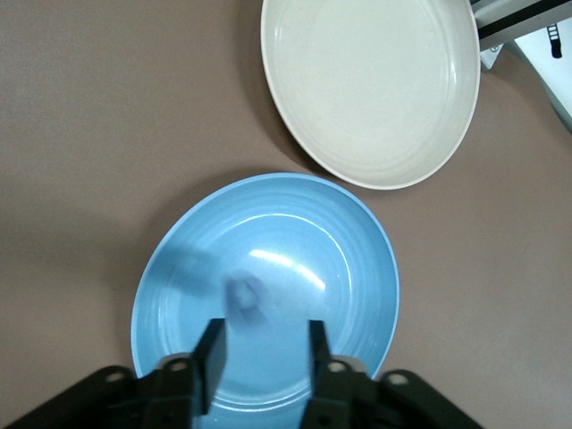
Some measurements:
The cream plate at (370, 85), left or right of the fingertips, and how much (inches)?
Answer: From here, 3.0in to the right.
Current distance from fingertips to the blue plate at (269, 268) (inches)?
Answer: About 3.8in.
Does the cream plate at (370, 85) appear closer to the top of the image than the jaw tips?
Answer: Yes.
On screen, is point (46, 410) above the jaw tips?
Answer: No.
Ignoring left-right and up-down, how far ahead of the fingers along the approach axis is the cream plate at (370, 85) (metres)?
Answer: 0.129m more.
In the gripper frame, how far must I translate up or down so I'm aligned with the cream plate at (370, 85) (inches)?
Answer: Go 6.3in up.
